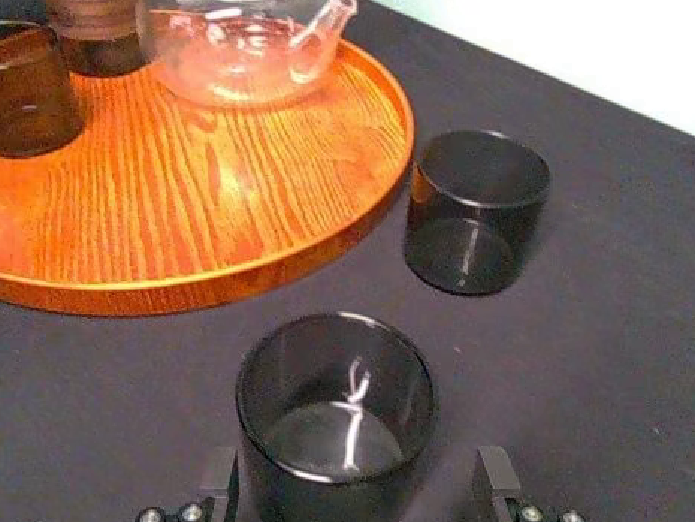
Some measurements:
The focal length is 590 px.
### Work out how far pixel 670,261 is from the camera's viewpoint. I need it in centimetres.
33.0 centimetres.

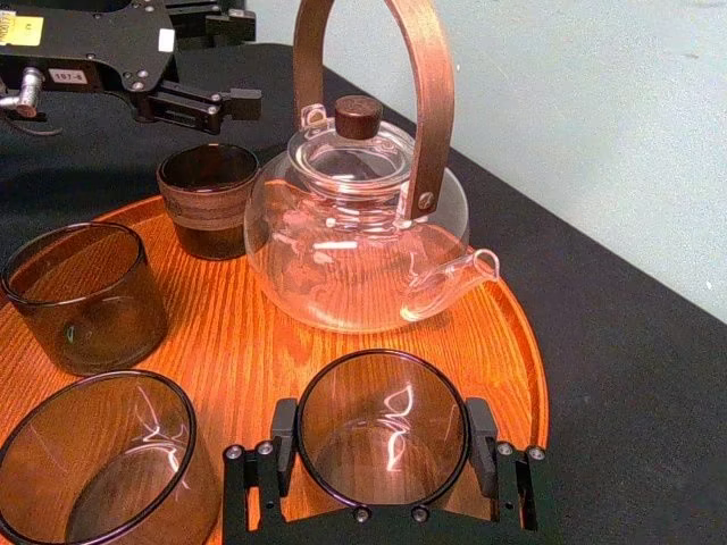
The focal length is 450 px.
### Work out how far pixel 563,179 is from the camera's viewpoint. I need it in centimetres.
39.1 centimetres.

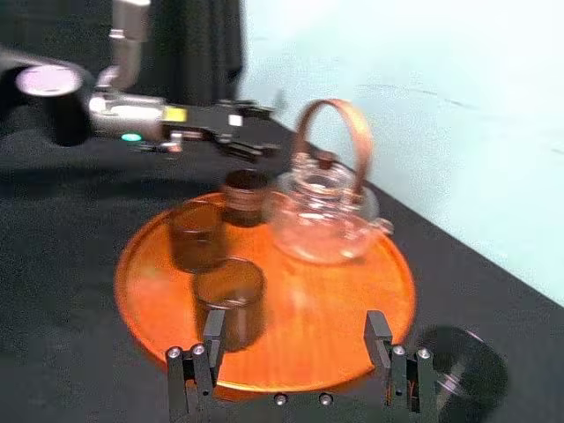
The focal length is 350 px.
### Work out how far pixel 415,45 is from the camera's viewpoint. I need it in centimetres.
52.9 centimetres.

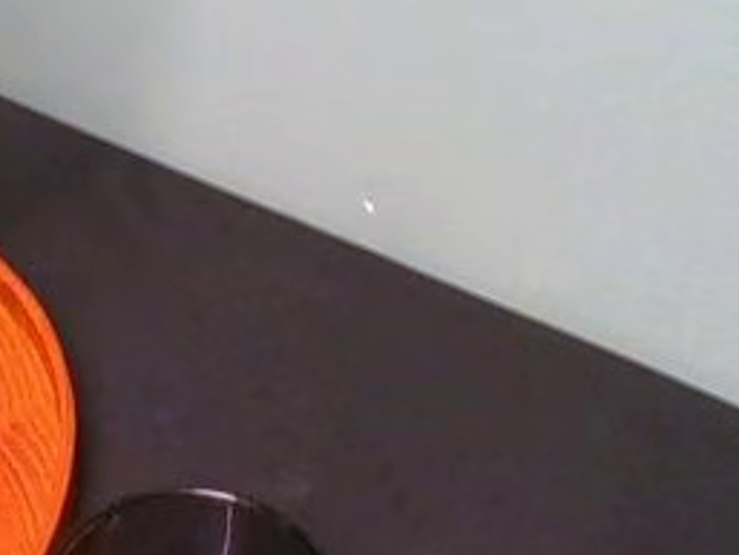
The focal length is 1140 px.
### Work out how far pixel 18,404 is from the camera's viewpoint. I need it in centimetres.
35.7 centimetres.

